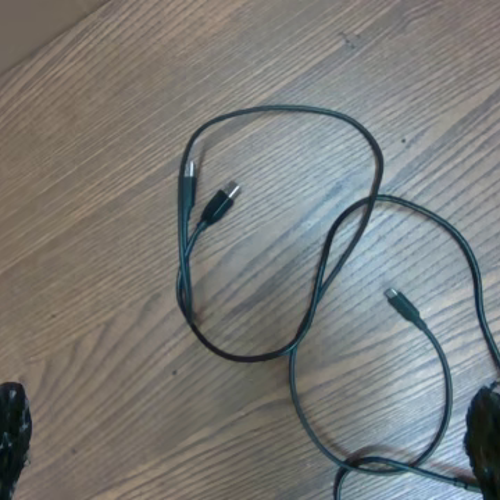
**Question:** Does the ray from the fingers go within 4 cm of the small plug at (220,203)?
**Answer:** No.

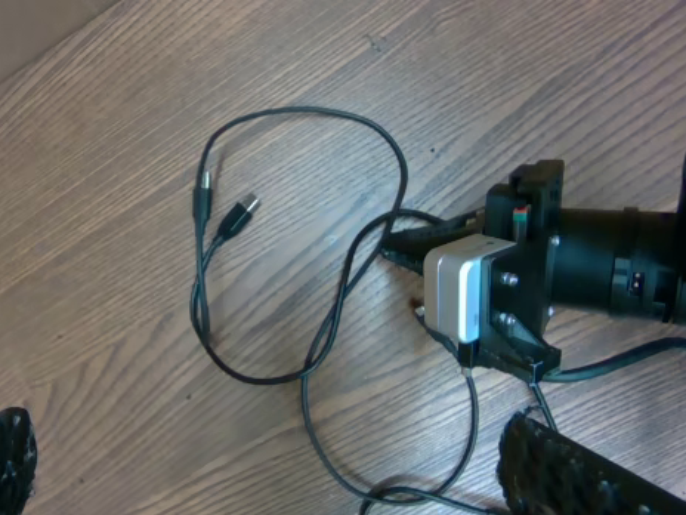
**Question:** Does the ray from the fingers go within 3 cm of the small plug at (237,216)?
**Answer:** No.

